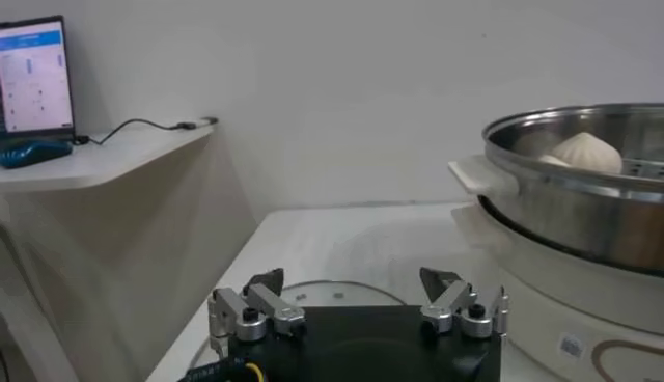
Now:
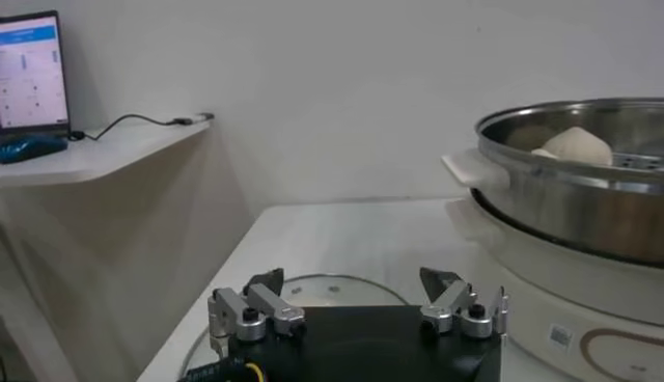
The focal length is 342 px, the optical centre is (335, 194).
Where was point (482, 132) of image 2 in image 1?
[489, 138]
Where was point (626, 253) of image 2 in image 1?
[639, 264]
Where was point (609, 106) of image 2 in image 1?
[618, 111]
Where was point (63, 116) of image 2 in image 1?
[68, 120]
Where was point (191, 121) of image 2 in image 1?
[195, 126]
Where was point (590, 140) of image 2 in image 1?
[600, 147]
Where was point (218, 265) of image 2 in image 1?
[221, 269]
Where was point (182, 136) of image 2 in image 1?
[186, 141]
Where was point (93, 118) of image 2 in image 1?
[98, 122]
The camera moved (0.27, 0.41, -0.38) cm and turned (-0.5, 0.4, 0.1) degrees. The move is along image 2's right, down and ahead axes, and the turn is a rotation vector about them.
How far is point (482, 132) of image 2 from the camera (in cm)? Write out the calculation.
In image 1: (489, 138)
Lens distortion: small
With the camera's turn undone = (489, 138) rotated by (0.5, -0.4, -0.1) degrees = (486, 135)
Parallax in x = 486 - 482 = 4 px, too small to triangulate
Depth: about 37.9 cm
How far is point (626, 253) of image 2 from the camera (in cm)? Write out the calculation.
In image 1: (639, 264)
Lens distortion: small
With the camera's turn undone = (639, 264) rotated by (0.5, -0.4, -0.1) degrees = (634, 260)
Parallax in x = 634 - 626 = 8 px, too small to triangulate
Depth: about 24.6 cm
